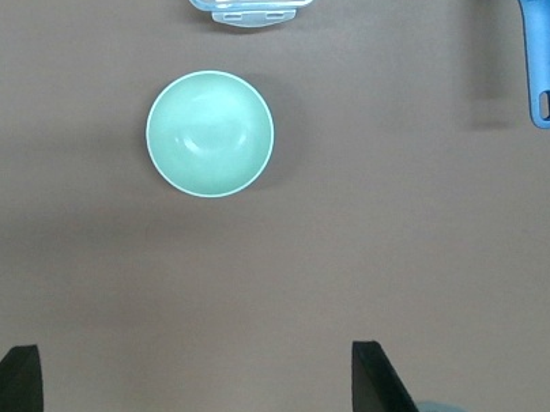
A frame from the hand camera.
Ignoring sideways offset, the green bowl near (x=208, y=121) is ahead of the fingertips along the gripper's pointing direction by 444 mm.
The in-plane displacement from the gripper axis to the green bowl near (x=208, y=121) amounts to 11 mm left and 54 mm up.
